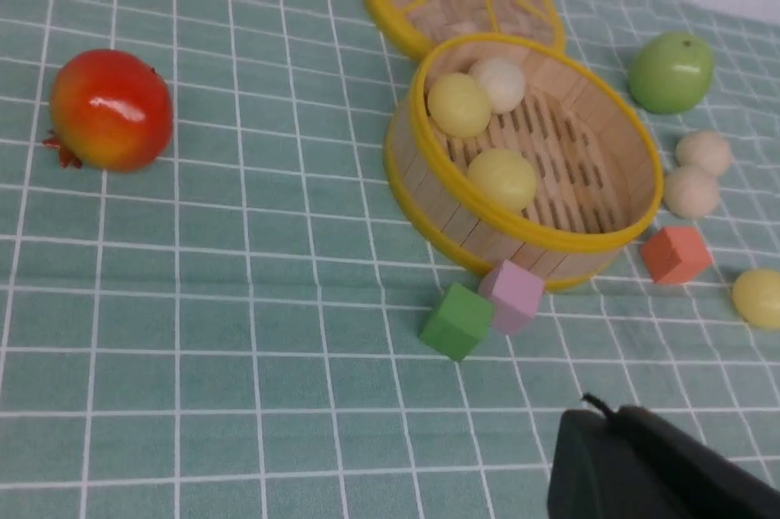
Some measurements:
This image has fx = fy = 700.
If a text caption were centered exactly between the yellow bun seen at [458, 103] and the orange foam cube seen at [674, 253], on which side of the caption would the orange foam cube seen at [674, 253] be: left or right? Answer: right
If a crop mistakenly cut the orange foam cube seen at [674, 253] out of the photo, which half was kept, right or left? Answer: left
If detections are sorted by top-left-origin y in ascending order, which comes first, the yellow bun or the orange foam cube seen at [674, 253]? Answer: the yellow bun
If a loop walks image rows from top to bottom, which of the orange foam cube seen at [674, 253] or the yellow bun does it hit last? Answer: the orange foam cube
